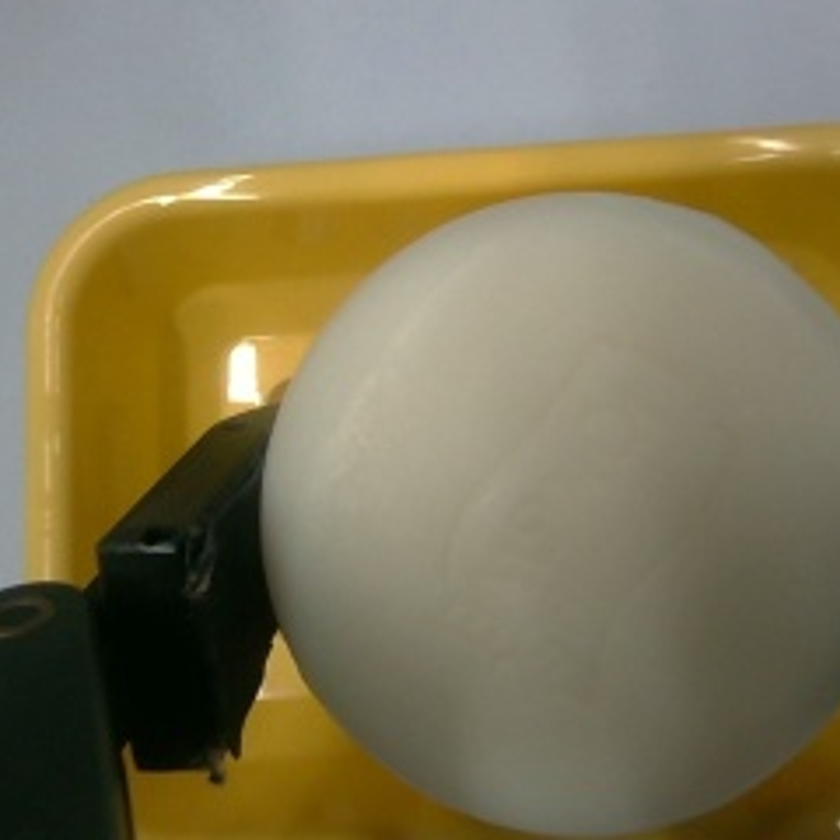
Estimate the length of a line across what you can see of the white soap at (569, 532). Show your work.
Physical size: about 5.6 cm
Edges: (380, 759), (788, 270)
Size in pixels = sqrt((788 - 380)^2 + (759 - 270)^2) = 637 px
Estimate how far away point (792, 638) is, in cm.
6.4
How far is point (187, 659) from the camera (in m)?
0.063
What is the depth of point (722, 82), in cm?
14.3
